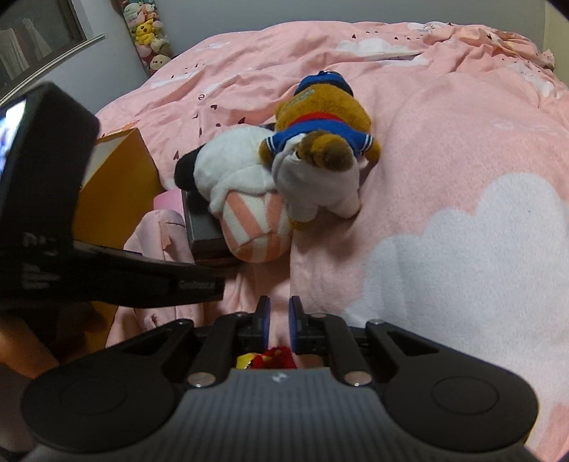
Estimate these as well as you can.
[INFO] the point at <91, 194> depth from viewpoint (cm): 21.6
[INFO] lens-to-point at <153, 381> distance (cm): 5.3
[INFO] estimated depth of the point at <419, 154> (cm): 11.9
[INFO] depth diff the point at <144, 192> - the point at <252, 413> (cm): 26.0
[INFO] d(the point at <91, 194>, the point at <144, 192>) (cm): 9.2
[INFO] the point at <397, 183> or the point at <98, 90> farther away: point at <98, 90>
